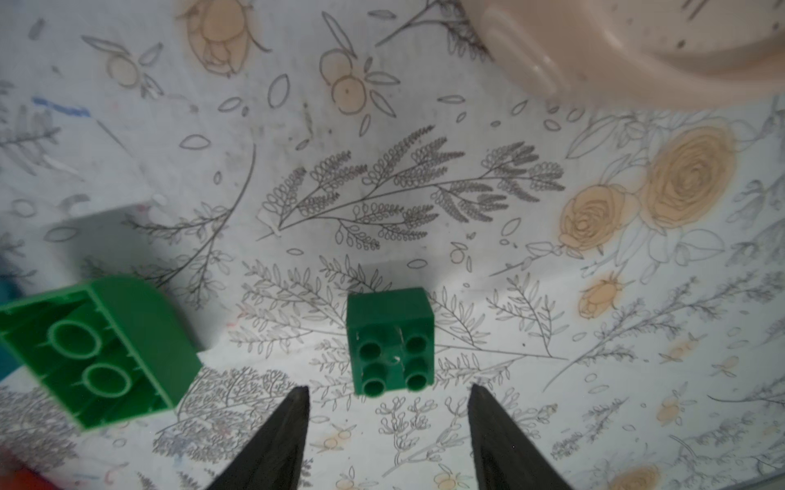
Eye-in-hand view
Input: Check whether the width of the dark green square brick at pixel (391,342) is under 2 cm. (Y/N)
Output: N.
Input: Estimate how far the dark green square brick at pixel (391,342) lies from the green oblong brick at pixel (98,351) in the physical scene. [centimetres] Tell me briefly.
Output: Roughly 9 cm.
